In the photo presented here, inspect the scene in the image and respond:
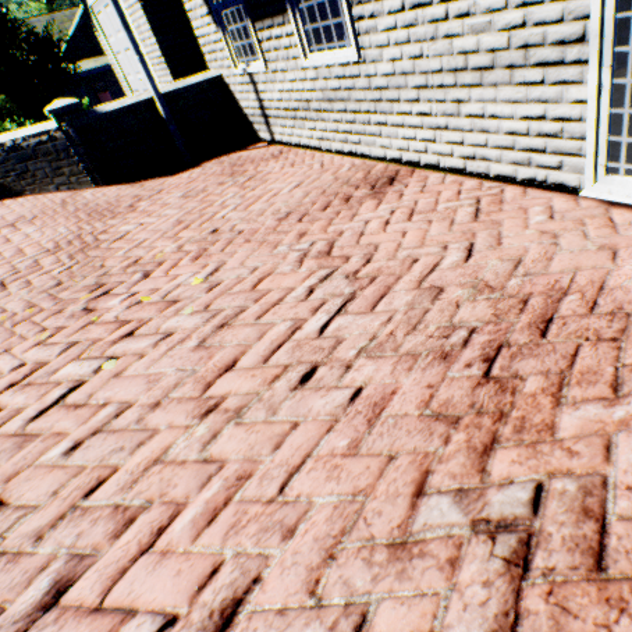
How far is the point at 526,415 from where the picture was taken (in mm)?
1742

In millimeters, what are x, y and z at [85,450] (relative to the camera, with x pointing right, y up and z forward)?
(-1096, -639, 2337)

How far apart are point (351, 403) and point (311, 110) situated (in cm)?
434

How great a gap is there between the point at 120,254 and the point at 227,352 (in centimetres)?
234

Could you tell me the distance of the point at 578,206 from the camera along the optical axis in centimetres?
290

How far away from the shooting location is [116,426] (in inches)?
95.0

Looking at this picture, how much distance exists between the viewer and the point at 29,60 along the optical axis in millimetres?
16040

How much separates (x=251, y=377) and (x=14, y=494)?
114 centimetres

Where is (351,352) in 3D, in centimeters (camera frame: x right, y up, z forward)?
(20, -19, 235)

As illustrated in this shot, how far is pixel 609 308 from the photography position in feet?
6.77

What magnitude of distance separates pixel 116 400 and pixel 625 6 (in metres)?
6.23

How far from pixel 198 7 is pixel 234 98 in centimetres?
126

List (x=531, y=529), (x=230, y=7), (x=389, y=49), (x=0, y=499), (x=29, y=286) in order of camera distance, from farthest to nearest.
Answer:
1. (x=230, y=7)
2. (x=29, y=286)
3. (x=389, y=49)
4. (x=0, y=499)
5. (x=531, y=529)

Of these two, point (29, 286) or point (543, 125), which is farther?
point (29, 286)

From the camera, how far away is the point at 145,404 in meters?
2.49

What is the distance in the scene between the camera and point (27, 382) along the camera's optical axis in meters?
2.99

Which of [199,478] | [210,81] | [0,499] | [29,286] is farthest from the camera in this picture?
[210,81]

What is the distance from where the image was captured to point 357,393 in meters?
2.11

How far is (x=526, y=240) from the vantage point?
2739 millimetres

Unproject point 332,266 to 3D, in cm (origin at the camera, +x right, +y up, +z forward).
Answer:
(13, 36, 314)

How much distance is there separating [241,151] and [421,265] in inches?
192

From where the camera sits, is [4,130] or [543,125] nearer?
[543,125]

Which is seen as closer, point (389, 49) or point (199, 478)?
point (199, 478)
